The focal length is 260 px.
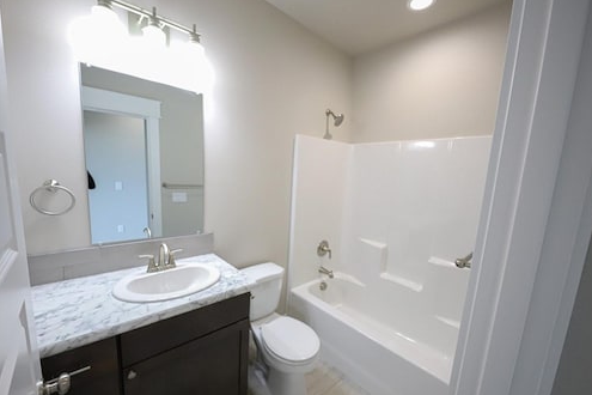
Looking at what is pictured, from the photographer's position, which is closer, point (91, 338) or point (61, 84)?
point (91, 338)

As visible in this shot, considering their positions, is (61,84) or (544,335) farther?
(61,84)

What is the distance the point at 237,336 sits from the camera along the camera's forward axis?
124cm

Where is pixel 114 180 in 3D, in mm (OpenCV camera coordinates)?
(-965, -85, 1314)

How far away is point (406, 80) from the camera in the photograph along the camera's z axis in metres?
2.24

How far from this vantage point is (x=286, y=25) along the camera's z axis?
1980 millimetres

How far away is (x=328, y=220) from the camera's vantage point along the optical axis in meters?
2.40

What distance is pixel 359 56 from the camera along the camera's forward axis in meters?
2.51

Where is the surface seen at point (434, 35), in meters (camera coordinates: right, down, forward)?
(1.03, -1.21, 2.08)

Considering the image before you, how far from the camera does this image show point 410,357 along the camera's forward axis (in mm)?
1483

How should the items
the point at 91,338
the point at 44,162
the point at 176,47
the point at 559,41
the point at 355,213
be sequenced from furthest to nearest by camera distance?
the point at 355,213, the point at 176,47, the point at 44,162, the point at 91,338, the point at 559,41

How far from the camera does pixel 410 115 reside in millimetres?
2226

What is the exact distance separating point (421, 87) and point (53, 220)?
2.54m

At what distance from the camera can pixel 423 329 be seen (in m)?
1.97

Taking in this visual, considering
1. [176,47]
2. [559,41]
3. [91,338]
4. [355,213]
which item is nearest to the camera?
[559,41]

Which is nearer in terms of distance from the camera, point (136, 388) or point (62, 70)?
point (136, 388)

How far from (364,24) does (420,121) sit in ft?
2.81

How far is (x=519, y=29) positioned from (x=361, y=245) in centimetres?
212

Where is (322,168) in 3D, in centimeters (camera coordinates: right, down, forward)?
(21, -24, 227)

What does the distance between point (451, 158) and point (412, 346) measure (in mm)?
1402

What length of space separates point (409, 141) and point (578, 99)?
184 centimetres

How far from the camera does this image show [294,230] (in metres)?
2.14

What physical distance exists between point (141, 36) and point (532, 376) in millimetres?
1854
